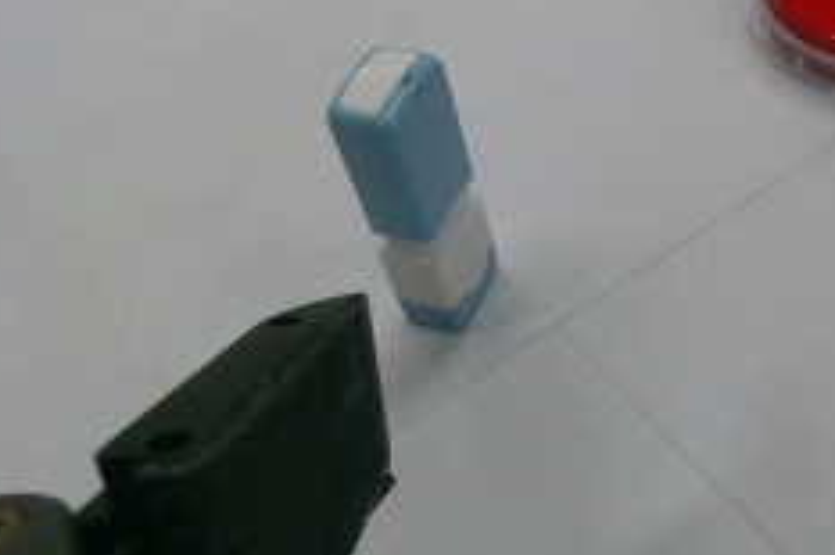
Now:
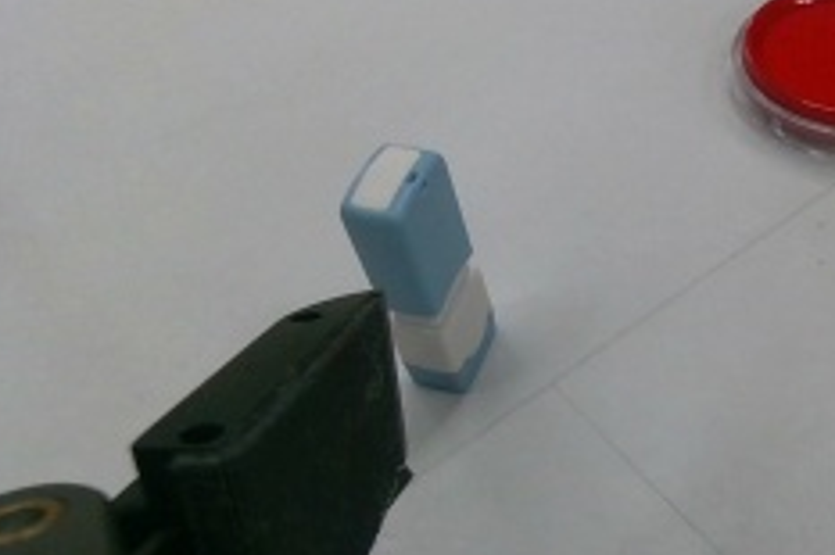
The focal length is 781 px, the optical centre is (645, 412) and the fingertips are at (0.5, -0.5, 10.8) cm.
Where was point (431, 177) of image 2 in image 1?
[428, 81]
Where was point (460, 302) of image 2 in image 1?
[458, 231]
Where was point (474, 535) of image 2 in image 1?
[470, 482]
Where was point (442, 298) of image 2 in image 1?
[439, 224]
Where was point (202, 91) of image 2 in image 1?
[189, 19]
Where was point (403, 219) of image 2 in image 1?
[396, 126]
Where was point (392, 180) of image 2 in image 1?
[384, 83]
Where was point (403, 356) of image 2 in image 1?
[396, 292]
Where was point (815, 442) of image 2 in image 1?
out of view
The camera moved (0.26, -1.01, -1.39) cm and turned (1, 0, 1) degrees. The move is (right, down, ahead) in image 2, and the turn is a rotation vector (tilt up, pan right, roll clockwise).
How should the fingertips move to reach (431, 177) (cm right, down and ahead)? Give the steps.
In image 1: (428, 81)
Lens distortion: small
Corrected for the turn = (428, 81) rotated by (-1, 0, -1) degrees = (424, 101)
Shift in y = 101 − 177 = -76 px
Pixels from centre = 101 − 412 = -311 px
Depth = (focal length × move down − pixels from centre × move ahead) ÷ shift = (781 × (-1.01) − (-311) × (-1.39)) ÷ (-76) = (-788.81 − 432.29) ÷ (-76) = -1221.1 ÷ (-76) = 16.1 cm
Right of the camera = (x − centre x) × depth ÷ focal length = (431 − 645) × 16.1 ÷ 781 = -4.4 cm
Down from the camera = (y − centre y) × depth ÷ focal length = (177 − 412) × 16.1 ÷ 781 = -4.8 cm
Offset = (right, down, depth) − fingertips = (-4.4, -4.8, 16.1) − (0.5, -0.5, 10.8) = (-4.9, -4.3, 5.3) cm
Between the fingers? no
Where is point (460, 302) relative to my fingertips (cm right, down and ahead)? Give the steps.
In image 1: (458, 231)
Lens distortion: small
Corrected for the turn = (458, 231) rotated by (-1, 0, -1) degrees = (456, 249)
Shift in y = 249 − 302 = -53 px
Pixels from centre = 249 − 412 = -163 px
Depth = (focal length × move down − pixels from centre × move ahead) ÷ shift = (781 × (-1.01) − (-163) × (-1.39)) ÷ (-53) = (-788.81 − 226.57) ÷ (-53) = -1015.38 ÷ (-53) = 19.2 cm
Right of the camera = (x − centre x) × depth ÷ focal length = (460 − 645) × 19.2 ÷ 781 = -4.5 cm
Down from the camera = (y − centre y) × depth ÷ focal length = (302 − 412) × 19.2 ÷ 781 = -2.7 cm
Offset = (right, down, depth) − fingertips = (-4.5, -2.7, 19.2) − (0.5, -0.5, 10.8) = (-5.0, -2.2, 8.4) cm
Between the fingers? no
